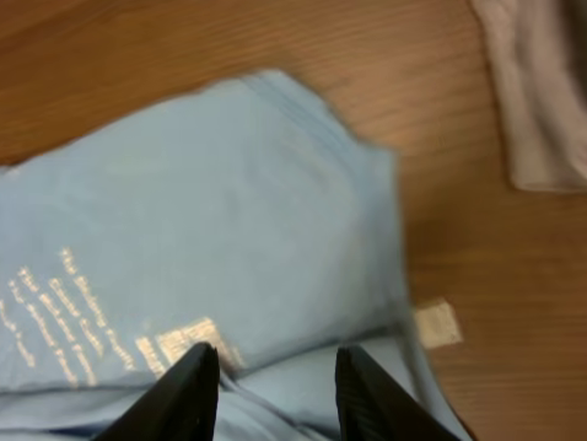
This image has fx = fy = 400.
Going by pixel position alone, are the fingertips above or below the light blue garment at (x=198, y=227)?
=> Below.
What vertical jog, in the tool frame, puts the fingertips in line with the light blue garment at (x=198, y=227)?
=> Down by 0.055 m.
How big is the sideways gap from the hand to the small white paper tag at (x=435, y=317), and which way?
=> Right by 0.101 m.
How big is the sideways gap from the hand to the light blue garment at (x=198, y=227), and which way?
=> Left by 0.057 m.
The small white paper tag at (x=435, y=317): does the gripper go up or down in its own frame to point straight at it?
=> Down.
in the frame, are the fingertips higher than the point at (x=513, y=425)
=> Yes.
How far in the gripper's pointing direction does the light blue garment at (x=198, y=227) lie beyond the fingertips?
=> 0.187 m.
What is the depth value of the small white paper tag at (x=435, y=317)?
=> 0.252 m.
